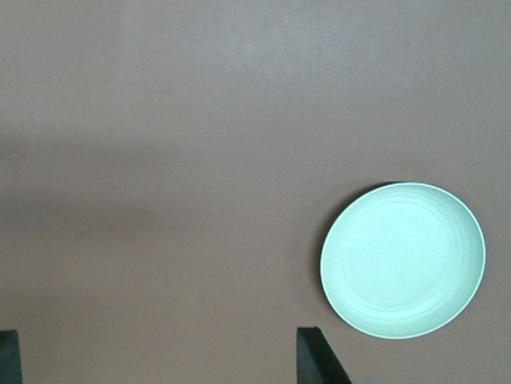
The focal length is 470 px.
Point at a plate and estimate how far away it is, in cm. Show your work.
Position in the image: (403, 252)
Edge pixels: (321, 260), (484, 260)
Span in the image = 484 - 321 = 163 px
True span ~ 22.8 cm
Depth = focal length * true span / span in the image = 470 * 22.8 / 163 = 65.7 cm
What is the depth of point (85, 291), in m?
0.677
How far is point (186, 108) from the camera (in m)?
0.627
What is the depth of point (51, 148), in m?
0.641
